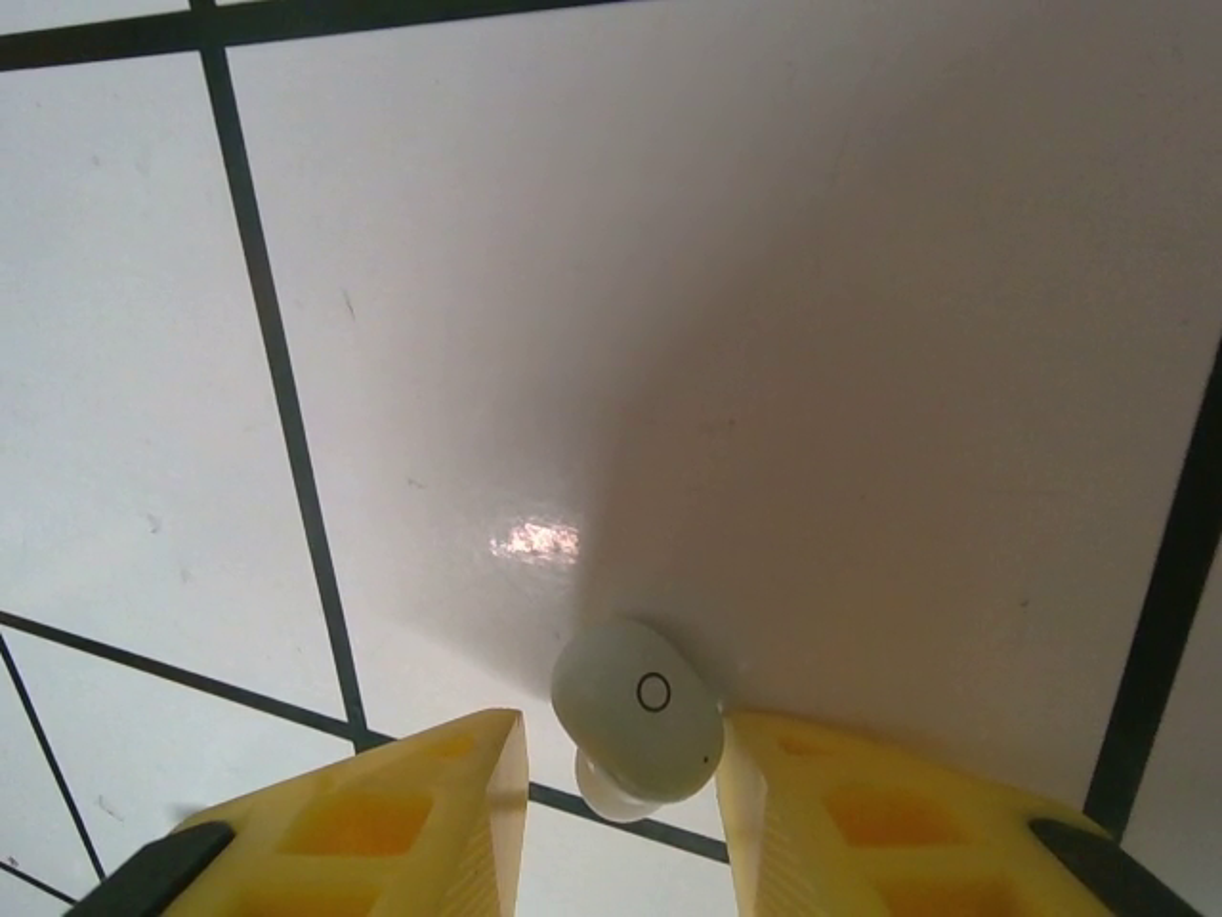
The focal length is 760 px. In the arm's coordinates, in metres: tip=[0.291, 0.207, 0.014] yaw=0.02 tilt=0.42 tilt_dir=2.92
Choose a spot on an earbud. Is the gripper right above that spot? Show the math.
Earbud: pixel (640, 713)
Going straight down, the gripper lands at: (627, 745)
Offset right in the picture: about 0.004 m
Offset up in the picture: about 0.009 m
Picture right, in the arm's axes = (cos(yaw), sin(yaw)) = (cos(0.02), sin(0.02)) = (1.000, 0.020)
Picture up, in the arm's axes = (-sin(yaw), cos(yaw)) = (-0.020, 1.000)
Move = offset right * picture right + offset up * picture up = 0.004 * (1.000, 0.020) + 0.009 * (-0.020, 1.000) = (0.004, 0.009) m
Target = tip + move = (0.291, 0.207) + (0.004, 0.009) = (0.295, 0.216) m
Length of the move = sqrt(0.004^2 + 0.009^2) = 0.010 m
Lined up (within 0.02 m)? 0.010 < 0.02, so yes
